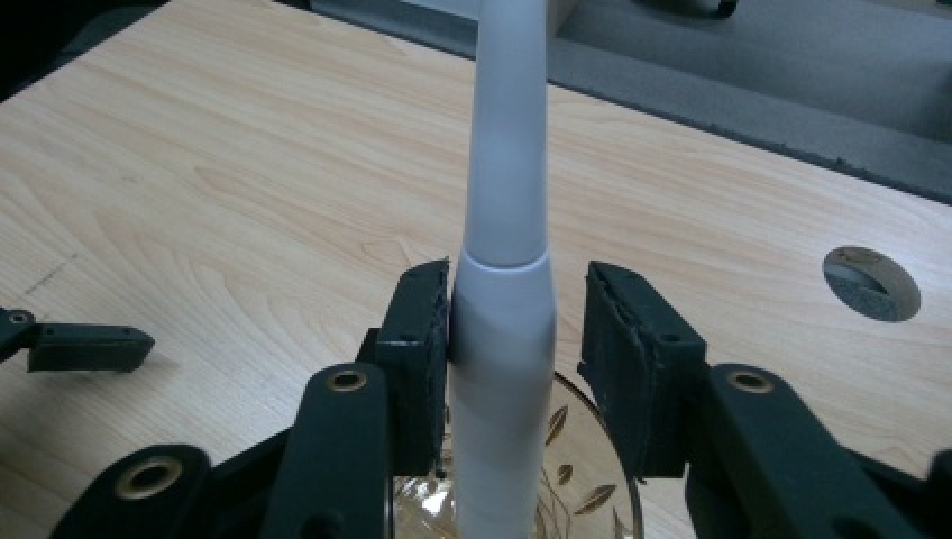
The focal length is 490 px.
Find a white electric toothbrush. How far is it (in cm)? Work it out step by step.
Pixel: (504, 295)
Edge pixels: (459, 269), (551, 269)
Apparent size = 551 − 459 = 92 px
Real size ≈ 1.6 cm
Depth = focal length × real size / apparent size = 490 × 1.6 / 92 = 8.5 cm
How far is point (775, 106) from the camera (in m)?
1.282
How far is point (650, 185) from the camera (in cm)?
30.5
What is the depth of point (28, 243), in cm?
26.6
